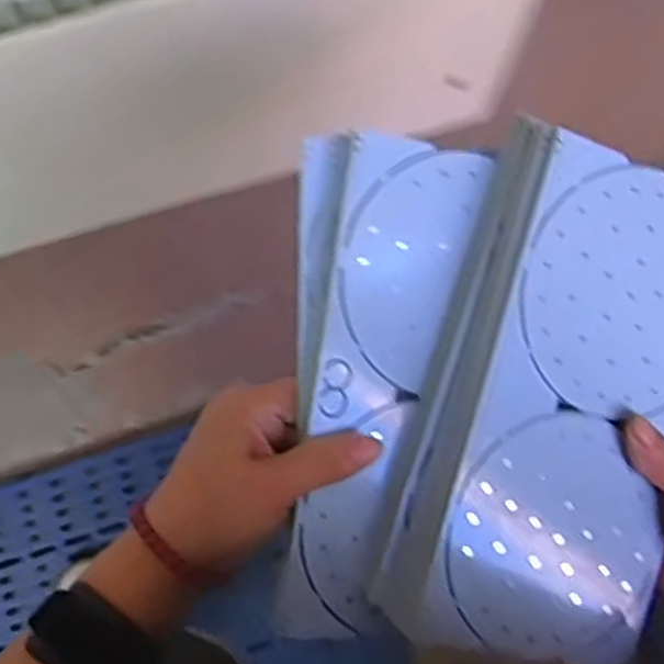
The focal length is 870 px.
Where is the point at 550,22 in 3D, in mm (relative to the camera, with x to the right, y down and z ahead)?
(390, -554, 1577)

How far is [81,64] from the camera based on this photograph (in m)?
0.910

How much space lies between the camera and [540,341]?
414 millimetres

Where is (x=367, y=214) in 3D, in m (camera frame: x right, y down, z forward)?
(0.016, -0.055, 0.410)

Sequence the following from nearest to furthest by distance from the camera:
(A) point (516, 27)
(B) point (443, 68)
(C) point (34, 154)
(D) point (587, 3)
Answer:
(A) point (516, 27) < (B) point (443, 68) < (C) point (34, 154) < (D) point (587, 3)

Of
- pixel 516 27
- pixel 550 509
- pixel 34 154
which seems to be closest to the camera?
pixel 550 509

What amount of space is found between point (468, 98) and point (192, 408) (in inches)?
29.02

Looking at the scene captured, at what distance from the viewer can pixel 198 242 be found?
1.397 m

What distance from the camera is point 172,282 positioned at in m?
1.410

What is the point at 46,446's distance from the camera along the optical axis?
134.0 centimetres

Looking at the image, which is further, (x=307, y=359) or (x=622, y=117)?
(x=622, y=117)

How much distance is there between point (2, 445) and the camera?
133.8cm

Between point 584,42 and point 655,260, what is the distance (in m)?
1.286

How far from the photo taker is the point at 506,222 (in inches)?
16.32

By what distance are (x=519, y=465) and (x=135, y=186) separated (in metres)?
0.690

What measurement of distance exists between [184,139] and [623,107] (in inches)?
39.07

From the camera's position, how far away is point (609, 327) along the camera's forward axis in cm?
42.6

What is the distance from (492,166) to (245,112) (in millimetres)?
548

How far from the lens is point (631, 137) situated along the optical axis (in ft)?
5.385

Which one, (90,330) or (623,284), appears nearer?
(623,284)

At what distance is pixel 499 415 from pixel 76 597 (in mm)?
209

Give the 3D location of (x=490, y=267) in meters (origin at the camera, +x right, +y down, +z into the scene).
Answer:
(0.075, -0.031, 0.416)
